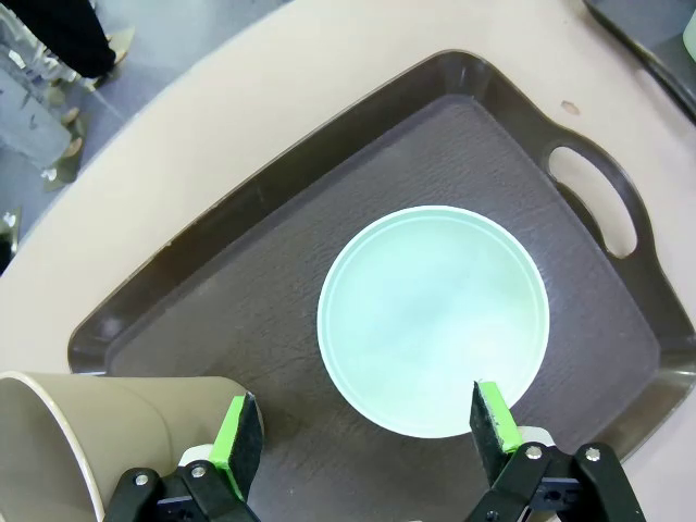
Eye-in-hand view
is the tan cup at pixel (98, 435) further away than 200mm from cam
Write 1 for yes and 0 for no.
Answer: 0
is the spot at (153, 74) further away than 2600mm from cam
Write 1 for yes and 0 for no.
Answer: 0
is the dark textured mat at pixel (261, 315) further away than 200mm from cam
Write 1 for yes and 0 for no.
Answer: 1
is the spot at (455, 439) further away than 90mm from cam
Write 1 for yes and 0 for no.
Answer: 1
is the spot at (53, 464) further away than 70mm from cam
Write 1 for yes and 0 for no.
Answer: 1
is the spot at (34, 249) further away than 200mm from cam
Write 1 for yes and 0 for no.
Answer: 1
